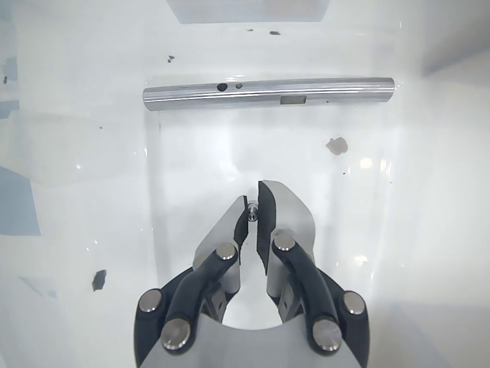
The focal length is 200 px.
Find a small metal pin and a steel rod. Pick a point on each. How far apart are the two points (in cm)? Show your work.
Small metal pin: at (251, 212), depth ≈ 12.0 cm
Steel rod: at (268, 93), depth ≈ 13.1 cm
Difference in the image plane ≈ 7.6 cm
Depth difference = 13.1 - 12.0 = 1.1 cm
Straight-line distance = sqrt(difference in the image plane^2 + depth difference^2) = sqrt(7.6^2 + 1.1^2) = 7.7 cm
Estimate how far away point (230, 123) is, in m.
0.142
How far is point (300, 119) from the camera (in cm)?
14.1
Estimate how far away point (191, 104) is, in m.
0.134
